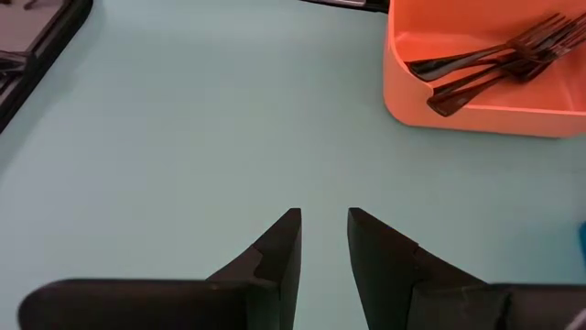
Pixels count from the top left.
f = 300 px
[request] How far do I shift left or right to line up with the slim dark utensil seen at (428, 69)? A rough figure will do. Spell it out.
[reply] Right by nine centimetres.
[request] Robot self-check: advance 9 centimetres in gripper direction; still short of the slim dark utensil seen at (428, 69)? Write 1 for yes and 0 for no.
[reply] 1
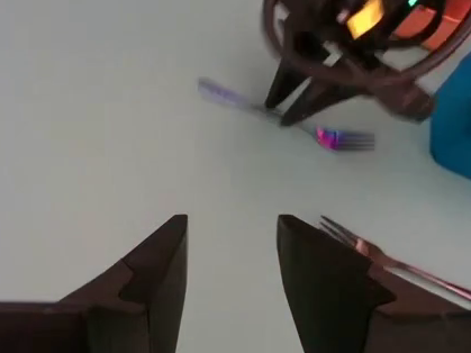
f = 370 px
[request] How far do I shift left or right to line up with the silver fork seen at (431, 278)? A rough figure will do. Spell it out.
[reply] Right by nineteen centimetres.
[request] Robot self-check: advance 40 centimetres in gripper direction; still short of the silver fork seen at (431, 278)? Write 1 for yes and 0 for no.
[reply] 0
